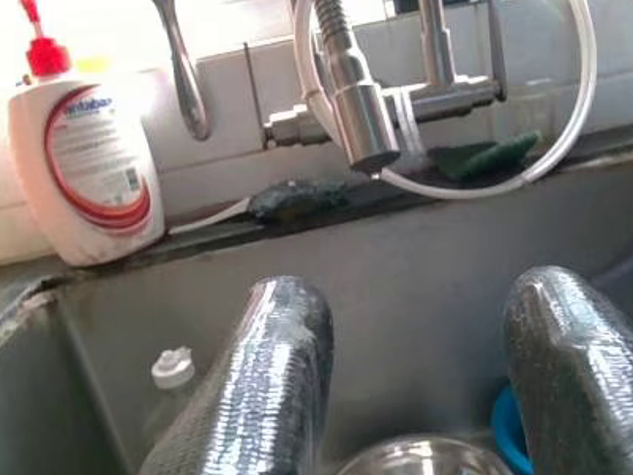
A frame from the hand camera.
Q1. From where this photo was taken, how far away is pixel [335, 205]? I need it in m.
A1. 0.483m

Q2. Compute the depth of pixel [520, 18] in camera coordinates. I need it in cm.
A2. 49.2cm

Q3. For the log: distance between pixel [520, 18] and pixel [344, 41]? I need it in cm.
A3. 28.0cm

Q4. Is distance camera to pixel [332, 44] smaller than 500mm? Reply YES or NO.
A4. YES

